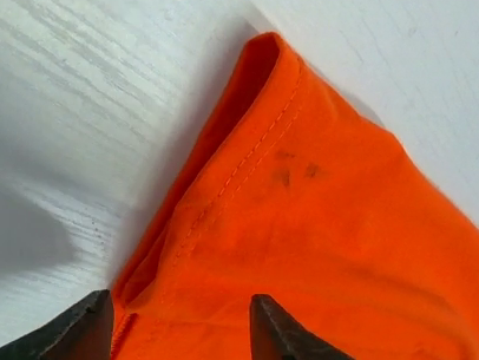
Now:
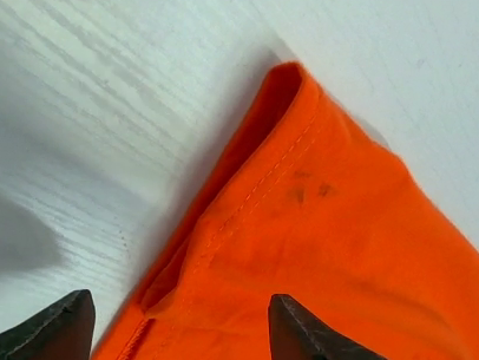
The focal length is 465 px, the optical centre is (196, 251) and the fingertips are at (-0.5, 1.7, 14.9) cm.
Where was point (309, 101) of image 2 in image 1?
[288, 74]
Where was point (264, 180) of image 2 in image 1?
[245, 161]
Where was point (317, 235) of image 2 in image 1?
[307, 219]
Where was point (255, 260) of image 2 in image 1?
[241, 248]
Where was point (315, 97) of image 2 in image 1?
[295, 69]
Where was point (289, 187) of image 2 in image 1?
[273, 168]
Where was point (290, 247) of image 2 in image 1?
[279, 233]
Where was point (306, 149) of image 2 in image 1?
[288, 127]
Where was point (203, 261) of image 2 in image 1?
[184, 251]
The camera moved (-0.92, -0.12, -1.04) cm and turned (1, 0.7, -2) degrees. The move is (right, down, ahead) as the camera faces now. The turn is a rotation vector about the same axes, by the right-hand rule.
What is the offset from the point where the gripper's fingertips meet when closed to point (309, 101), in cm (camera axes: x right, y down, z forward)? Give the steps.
Match in image 1: (288, 74)
Lens distortion: small
Corrected for the turn = (288, 74) rotated by (-1, -0.7, 2) degrees = (287, 87)
Parallax in x = 287 - 309 = -22 px
Pixels from centre = 287 - 196 = 91 px
Depth = (focal length * move right - pixels from centre * move ahead) / parallax = (465 * (-0.92) - 91 * (-1.04)) / (-22) = (-427.8 - (-94.64)) / (-22) = -333.16 / (-22) = 15.1 cm
Right of the camera = (x - centre x) * depth / focal length = (309 - 196) * 15.1 / 465 = 3.7 cm
Down from the camera = (y - centre y) * depth / focal length = (101 - 251) * 15.1 / 465 = -4.9 cm
From the fingertips = (right, down, depth) - fingertips = (3.7, -4.9, 15.1) - (-0.5, 1.7, 14.9) = (4.2, -6.6, 0.2) cm
Between the fingers? no
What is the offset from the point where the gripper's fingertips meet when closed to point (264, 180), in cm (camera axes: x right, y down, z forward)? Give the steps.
Match in image 1: (245, 161)
Lens distortion: small
Corrected for the turn = (245, 161) rotated by (-1, -0.7, 2) degrees = (242, 171)
Parallax in x = 242 - 264 = -22 px
Pixels from centre = 242 - 196 = 46 px
Depth = (focal length * move right - pixels from centre * move ahead) / parallax = (465 * (-0.92) - 46 * (-1.04)) / (-22) = (-427.8 - (-47.84)) / (-22) = -379.96 / (-22) = 17.3 cm
Right of the camera = (x - centre x) * depth / focal length = (264 - 196) * 17.3 / 465 = 2.5 cm
Down from the camera = (y - centre y) * depth / focal length = (180 - 251) * 17.3 / 465 = -2.6 cm
From the fingertips = (right, down, depth) - fingertips = (2.5, -2.6, 17.3) - (-0.5, 1.7, 14.9) = (3.0, -4.3, 2.4) cm
Between the fingers? no
